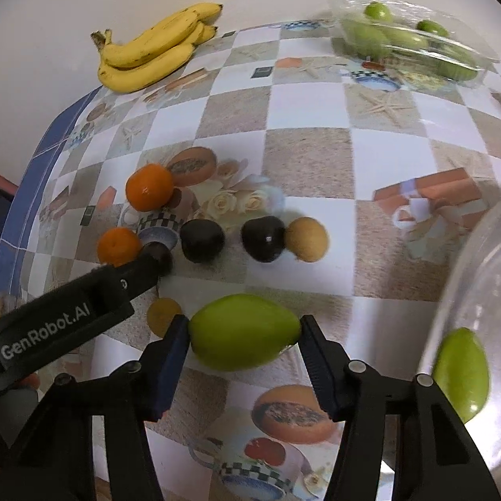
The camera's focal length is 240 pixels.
> If this photo were printed on thin paper and viewed from the back against a light, which side would the small orange at pixel (148, 186) be on, right or left? Format: JSON
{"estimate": "right"}
> Using clock directions with 12 straight ahead, is the small orange at pixel (148, 186) nearer 3 o'clock or 9 o'clock for someone behind the camera facing the same way? Format: JSON
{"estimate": "9 o'clock"}
> To make 'the green mango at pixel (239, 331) is ___ the camera than the small orange at pixel (148, 186)' false, which would you put in the blank, farther from or closer to? Format: JSON
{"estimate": "farther from"}
> Sliding a ruler held flat across the picture from its bottom edge upward, which of the green mango or the small orange at pixel (148, 186) does the ruler reach first? Format: JSON
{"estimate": "the green mango"}
> If a lamp at the camera lit two equally pale objects, which would get more light, the green mango or the small orange at pixel (148, 186)? Format: JSON
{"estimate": "the green mango"}
